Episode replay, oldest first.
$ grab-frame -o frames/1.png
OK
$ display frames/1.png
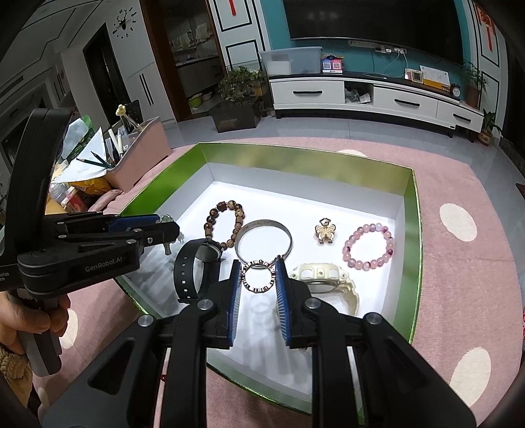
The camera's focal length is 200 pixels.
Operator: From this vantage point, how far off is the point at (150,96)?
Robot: 83.9 inches.
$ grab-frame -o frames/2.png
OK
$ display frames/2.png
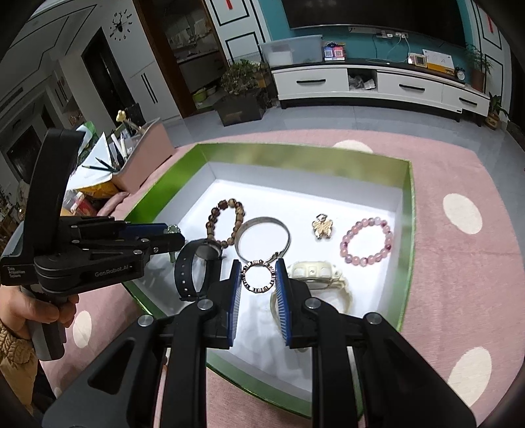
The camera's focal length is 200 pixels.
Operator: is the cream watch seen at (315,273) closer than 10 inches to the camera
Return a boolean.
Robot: True
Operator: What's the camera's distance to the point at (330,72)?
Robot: 47.0 inches.
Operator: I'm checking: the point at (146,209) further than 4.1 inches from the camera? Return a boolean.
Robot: True
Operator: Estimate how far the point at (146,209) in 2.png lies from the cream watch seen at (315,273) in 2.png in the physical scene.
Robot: 8.3 inches.
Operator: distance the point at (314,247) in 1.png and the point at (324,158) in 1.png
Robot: 3.6 inches.
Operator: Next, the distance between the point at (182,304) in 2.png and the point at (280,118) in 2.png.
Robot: 61.6 inches.
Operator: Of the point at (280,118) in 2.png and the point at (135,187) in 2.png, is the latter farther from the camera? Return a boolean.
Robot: False
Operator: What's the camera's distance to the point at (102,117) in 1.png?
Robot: 97.8 inches.
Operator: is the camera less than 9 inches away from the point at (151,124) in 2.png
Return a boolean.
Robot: False
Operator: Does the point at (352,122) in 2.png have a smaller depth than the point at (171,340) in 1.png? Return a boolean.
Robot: False
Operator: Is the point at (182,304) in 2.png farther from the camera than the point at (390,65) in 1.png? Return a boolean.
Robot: False
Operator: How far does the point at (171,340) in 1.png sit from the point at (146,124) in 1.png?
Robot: 20.9 inches.
